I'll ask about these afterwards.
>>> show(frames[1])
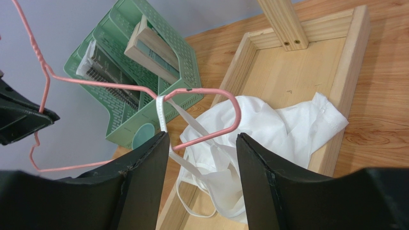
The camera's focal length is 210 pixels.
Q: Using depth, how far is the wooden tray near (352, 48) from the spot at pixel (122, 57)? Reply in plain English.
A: The wooden tray near (352, 48) and the spot at pixel (122, 57) are 591 millimetres apart.
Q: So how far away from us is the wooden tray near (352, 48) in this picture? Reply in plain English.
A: In camera coordinates, the wooden tray near (352, 48) has a depth of 298 millimetres.
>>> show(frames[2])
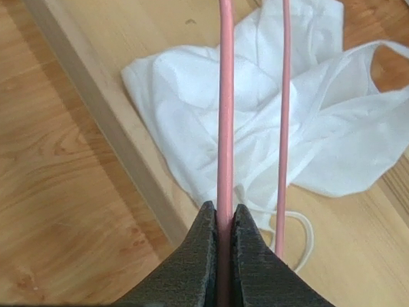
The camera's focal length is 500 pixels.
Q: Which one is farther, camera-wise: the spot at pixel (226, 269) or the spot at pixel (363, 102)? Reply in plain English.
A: Given the spot at pixel (226, 269) and the spot at pixel (363, 102), the farther one from the lens is the spot at pixel (363, 102).
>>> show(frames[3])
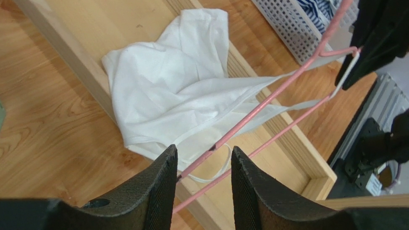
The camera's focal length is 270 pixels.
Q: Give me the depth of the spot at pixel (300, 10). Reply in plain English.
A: The spot at pixel (300, 10) has a depth from the camera of 524 millimetres.
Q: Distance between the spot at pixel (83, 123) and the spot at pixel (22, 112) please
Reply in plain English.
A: The segment joining the spot at pixel (83, 123) and the spot at pixel (22, 112) has a length of 76 millimetres.
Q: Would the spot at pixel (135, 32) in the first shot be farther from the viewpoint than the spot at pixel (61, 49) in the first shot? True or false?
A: false
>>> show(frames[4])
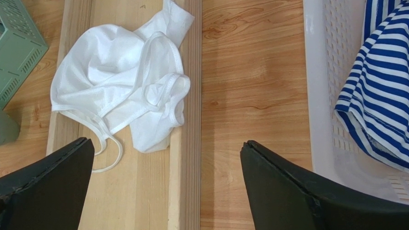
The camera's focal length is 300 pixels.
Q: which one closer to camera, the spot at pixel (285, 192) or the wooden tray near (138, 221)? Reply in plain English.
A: From the camera's viewpoint, the closer of the spot at pixel (285, 192) and the wooden tray near (138, 221) is the spot at pixel (285, 192).
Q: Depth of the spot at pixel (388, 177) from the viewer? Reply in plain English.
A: Along the camera's viewing axis, the spot at pixel (388, 177) is 285 millimetres out.
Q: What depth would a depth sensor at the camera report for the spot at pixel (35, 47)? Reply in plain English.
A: The distance from the camera to the spot at pixel (35, 47) is 536 millimetres.
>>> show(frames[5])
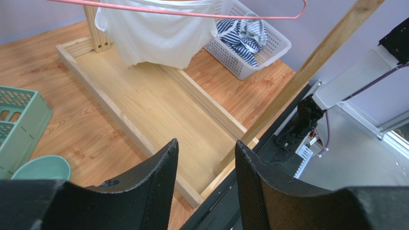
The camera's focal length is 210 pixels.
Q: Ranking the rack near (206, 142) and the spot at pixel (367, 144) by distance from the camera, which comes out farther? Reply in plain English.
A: Given the rack near (206, 142) and the spot at pixel (367, 144), the farther one from the lens is the spot at pixel (367, 144).
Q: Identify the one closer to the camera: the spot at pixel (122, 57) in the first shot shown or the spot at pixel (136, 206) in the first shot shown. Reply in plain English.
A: Looking at the spot at pixel (122, 57) in the first shot shown and the spot at pixel (136, 206) in the first shot shown, what sits nearer the lens is the spot at pixel (136, 206) in the first shot shown.
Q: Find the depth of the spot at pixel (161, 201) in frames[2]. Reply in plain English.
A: The distance between the lens and the spot at pixel (161, 201) in frames[2] is 399 millimetres.
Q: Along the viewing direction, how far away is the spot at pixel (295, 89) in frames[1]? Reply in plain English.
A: The depth of the spot at pixel (295, 89) in frames[1] is 382 millimetres.
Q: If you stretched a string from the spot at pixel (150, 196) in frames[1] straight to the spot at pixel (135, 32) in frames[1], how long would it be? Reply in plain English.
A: Going straight from the spot at pixel (150, 196) in frames[1] to the spot at pixel (135, 32) in frames[1] covers 564 millimetres.
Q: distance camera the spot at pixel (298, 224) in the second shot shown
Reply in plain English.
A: The scene depth at the spot at pixel (298, 224) in the second shot shown is 456 millimetres.
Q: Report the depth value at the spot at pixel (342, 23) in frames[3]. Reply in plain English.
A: The distance from the camera to the spot at pixel (342, 23) in frames[3] comes out to 706 millimetres.
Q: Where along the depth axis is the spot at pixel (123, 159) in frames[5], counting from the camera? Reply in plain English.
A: The scene depth at the spot at pixel (123, 159) in frames[5] is 502 millimetres.
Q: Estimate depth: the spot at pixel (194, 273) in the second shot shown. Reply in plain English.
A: The depth of the spot at pixel (194, 273) in the second shot shown is 93 millimetres.
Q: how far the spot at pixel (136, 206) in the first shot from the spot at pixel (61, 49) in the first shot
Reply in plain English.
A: In the real scene, the spot at pixel (136, 206) in the first shot and the spot at pixel (61, 49) in the first shot are separated by 782 millimetres, point to point.
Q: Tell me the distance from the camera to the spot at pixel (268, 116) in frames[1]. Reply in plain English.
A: In camera coordinates, the spot at pixel (268, 116) in frames[1] has a depth of 355 millimetres.
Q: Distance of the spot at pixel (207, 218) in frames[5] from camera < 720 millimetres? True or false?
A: true
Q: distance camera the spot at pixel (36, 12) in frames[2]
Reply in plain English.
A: The spot at pixel (36, 12) in frames[2] appears at a camera distance of 447 millimetres.
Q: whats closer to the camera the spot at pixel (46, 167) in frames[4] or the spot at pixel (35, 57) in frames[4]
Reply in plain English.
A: Between the spot at pixel (46, 167) in frames[4] and the spot at pixel (35, 57) in frames[4], the one closer to the camera is the spot at pixel (46, 167) in frames[4].
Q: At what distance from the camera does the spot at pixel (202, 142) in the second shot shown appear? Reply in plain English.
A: The distance from the camera to the spot at pixel (202, 142) in the second shot shown comes out to 416 millimetres.
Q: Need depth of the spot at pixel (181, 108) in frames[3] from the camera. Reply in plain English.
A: The distance from the camera to the spot at pixel (181, 108) in frames[3] is 391 millimetres.
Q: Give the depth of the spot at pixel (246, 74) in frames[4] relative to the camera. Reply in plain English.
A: The distance between the lens and the spot at pixel (246, 74) in frames[4] is 376 millimetres.
